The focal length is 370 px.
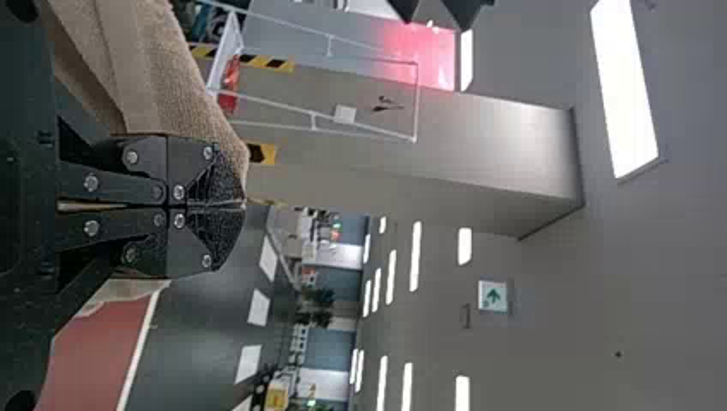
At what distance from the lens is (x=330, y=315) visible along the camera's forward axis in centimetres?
1354.0

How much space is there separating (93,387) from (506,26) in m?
4.711

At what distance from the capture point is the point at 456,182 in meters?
2.219

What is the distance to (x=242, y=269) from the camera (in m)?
5.298

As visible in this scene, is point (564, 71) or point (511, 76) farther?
point (511, 76)

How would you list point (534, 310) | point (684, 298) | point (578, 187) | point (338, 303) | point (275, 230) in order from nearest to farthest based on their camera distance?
1. point (684, 298)
2. point (578, 187)
3. point (534, 310)
4. point (275, 230)
5. point (338, 303)

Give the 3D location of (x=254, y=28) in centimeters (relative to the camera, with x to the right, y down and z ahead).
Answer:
(-76.5, -117.6, 247.3)

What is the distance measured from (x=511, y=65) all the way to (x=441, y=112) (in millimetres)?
1845

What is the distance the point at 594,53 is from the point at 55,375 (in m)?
3.496

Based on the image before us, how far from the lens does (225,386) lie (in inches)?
204.74

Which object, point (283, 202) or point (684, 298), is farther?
point (283, 202)

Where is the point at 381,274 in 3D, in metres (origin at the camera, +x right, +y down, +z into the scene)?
(0.332, 1.912, 10.040)

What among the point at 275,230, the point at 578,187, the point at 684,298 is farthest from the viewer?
the point at 275,230

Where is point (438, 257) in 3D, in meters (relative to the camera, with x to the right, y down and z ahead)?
(0.968, 0.757, 5.237)

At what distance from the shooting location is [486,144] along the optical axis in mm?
2329

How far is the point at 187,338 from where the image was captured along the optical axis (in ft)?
11.322

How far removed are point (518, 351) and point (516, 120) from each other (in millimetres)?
1688

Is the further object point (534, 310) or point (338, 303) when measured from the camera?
point (338, 303)

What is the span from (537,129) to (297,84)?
157.2cm

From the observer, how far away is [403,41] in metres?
2.647

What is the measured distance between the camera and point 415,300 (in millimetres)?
6112

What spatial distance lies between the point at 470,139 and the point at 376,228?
10.337 meters

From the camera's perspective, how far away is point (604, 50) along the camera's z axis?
2265 millimetres
